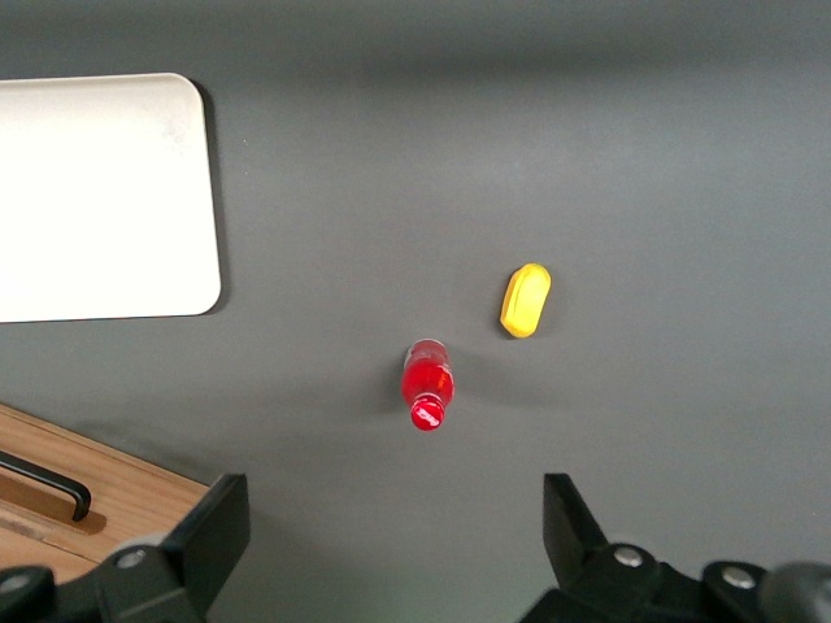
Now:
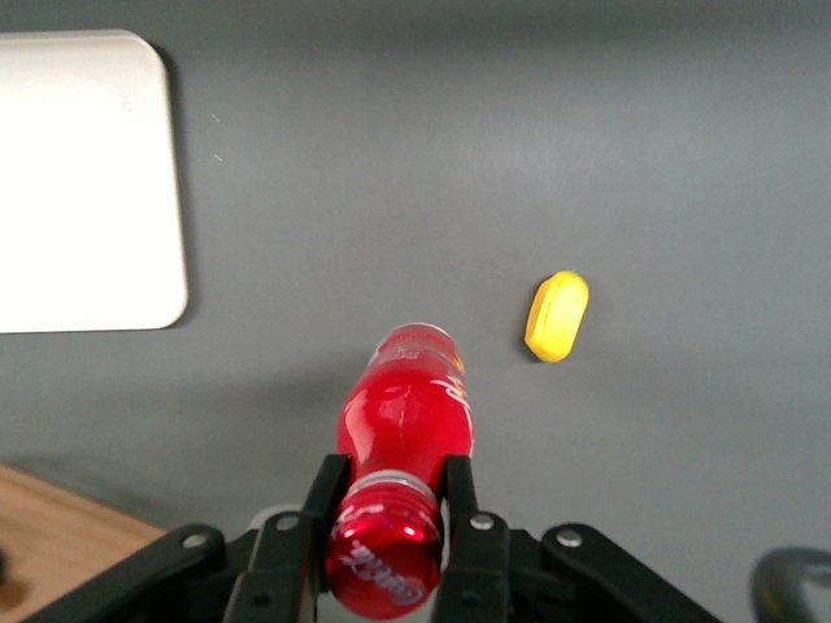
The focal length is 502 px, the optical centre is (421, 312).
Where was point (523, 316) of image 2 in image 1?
[499, 300]
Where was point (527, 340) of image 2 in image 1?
[502, 321]
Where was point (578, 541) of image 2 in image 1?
on the gripper
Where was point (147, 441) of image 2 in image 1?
[188, 409]
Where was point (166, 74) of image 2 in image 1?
[205, 106]
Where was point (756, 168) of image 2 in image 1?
[687, 177]
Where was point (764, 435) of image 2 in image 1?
[700, 398]
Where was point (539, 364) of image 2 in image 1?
[512, 340]
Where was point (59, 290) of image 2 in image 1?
[114, 283]
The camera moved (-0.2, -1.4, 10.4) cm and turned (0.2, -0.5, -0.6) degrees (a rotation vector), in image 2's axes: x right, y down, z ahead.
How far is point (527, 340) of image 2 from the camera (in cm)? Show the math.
In image 1: (502, 321)
Lens distortion: small
Without the rotation = (502, 321) rotated by (-0.2, 0.5, 0.6) degrees = (506, 324)
Disparity in x = 506 - 527 = -21 px
Pixels from centre = 506 - 421 = 85 px
Depth = (focal length × move right - pixels from centre × move ahead) / disparity = (502 × (-0.2) - 85 × 10.4) / (-21) = (-100.4 - 884) / (-21) = -984.4 / (-21) = 46.9 cm
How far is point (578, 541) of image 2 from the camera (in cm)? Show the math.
In image 1: it moves with the camera, so can't triangulate
Estimated depth ≈ 9.9 cm
